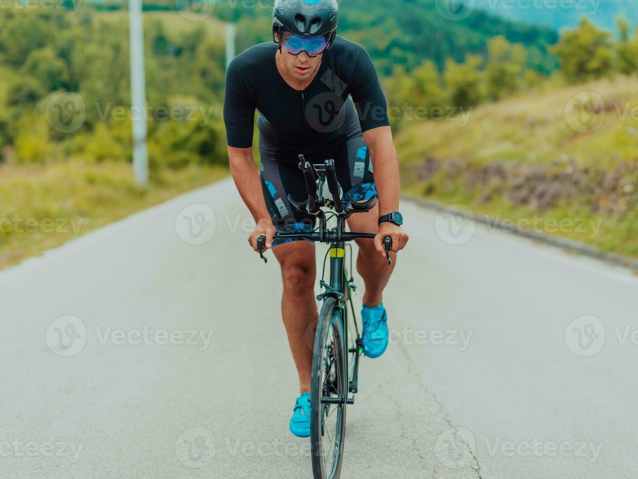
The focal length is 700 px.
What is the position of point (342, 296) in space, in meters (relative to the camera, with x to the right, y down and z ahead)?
(0.10, 0.25, 3.08)

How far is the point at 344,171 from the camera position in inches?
142

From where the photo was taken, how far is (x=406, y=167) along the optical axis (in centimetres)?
2995

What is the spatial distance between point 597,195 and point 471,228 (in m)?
2.50

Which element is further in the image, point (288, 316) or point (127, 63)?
point (127, 63)

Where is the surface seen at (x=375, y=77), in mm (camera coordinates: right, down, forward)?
(262, -752, 3258)

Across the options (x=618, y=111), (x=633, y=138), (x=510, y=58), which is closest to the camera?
(x=633, y=138)

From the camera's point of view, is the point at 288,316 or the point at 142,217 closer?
the point at 288,316

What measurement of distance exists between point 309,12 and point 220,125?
45.1m

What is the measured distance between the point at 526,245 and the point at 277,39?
9532mm

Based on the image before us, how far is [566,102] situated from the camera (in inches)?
960

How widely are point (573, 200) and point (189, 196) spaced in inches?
506

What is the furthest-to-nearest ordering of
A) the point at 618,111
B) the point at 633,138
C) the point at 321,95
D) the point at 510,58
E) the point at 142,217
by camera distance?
1. the point at 510,58
2. the point at 618,111
3. the point at 142,217
4. the point at 633,138
5. the point at 321,95

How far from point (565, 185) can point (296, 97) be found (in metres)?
12.3

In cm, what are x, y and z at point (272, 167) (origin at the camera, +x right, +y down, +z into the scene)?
(-24, -36, 356)

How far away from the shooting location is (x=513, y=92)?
38906 millimetres

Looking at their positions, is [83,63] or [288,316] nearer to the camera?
[288,316]

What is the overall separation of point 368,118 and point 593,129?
16853 mm

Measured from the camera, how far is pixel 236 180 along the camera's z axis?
3.27 m

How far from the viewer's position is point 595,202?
13.0 m

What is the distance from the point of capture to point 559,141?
19.6 m

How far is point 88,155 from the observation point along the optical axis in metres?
29.4

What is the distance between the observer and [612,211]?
12008 millimetres
